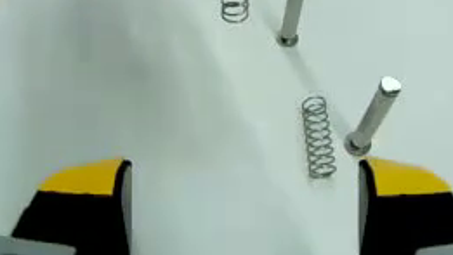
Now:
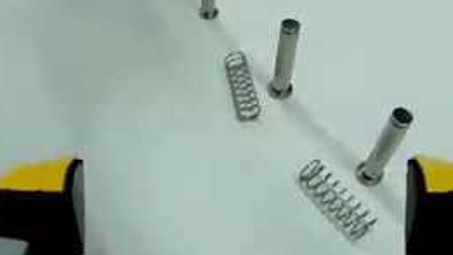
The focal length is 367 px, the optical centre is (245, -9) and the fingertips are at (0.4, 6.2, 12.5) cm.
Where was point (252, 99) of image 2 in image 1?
[326, 154]
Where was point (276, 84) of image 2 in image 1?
[356, 139]
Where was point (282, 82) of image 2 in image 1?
[362, 138]
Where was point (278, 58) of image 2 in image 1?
[367, 116]
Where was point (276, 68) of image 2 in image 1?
[361, 124]
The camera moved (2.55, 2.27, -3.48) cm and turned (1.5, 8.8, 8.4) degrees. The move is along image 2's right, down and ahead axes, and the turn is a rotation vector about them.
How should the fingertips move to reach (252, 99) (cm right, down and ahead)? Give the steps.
Match in image 1: (326, 154)
Lens distortion: too large to triangulate
Estimated depth ≈ 23.3 cm
Right of the camera ≈ 0.5 cm
Down from the camera ≈ 7.1 cm
Offset = (right, down, depth) - fingertips = (0.5, 7.1, 23.3) - (0.4, 6.2, 12.5) = (0.1, 0.9, 10.8) cm
Between the fingers? no
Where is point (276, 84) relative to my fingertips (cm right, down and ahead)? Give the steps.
Match in image 1: (356, 139)
Lens distortion: too large to triangulate
Estimated depth ≈ 23.5 cm
Right of the camera ≈ 2.1 cm
Down from the camera ≈ 6.1 cm
Offset = (right, down, depth) - fingertips = (2.1, 6.1, 23.5) - (0.4, 6.2, 12.5) = (1.7, -0.1, 11.0) cm
Between the fingers? no
